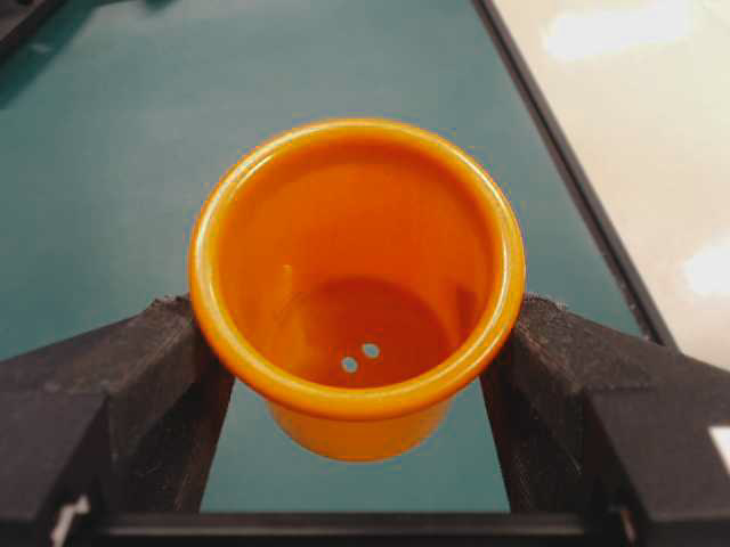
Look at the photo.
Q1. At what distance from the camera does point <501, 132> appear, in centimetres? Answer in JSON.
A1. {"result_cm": 37.6}

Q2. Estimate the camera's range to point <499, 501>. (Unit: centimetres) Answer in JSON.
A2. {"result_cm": 28.7}

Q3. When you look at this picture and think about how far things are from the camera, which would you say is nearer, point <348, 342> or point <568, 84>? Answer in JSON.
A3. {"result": "point <348, 342>"}

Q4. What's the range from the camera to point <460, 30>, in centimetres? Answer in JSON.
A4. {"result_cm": 41.3}

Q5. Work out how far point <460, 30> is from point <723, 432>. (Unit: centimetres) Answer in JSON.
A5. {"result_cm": 36.0}

